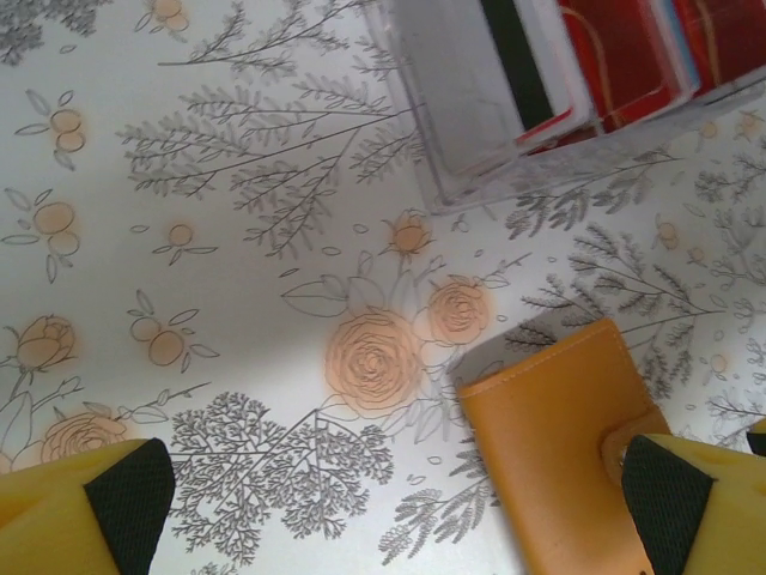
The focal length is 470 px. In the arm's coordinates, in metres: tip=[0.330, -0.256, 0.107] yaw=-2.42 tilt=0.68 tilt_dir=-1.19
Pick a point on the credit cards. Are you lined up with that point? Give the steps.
Credit cards: at (624, 48)
Going straight down, the gripper lands at: (334, 418)
Error right in the image ≈ 0.093 m
Error up in the image ≈ 0.127 m
Image right, in the arm's axes = (cos(yaw), sin(yaw)) = (cos(-2.42), sin(-2.42)) = (-0.751, -0.661)
Image up, in the arm's axes = (-sin(yaw), cos(yaw)) = (0.661, -0.751)
Move = error right × image right + error up × image up = 0.093 × (-0.751, -0.661) + 0.127 × (0.661, -0.751) = (0.014, -0.157) m
Target = tip + move = (0.330, -0.256) + (0.014, -0.157) = (0.344, -0.413) m
Distance to move = √(0.014² + (-0.157)²) = 0.158 m
Lined up (within 0.02 m)? 0.158 ≥ 0.02, so no
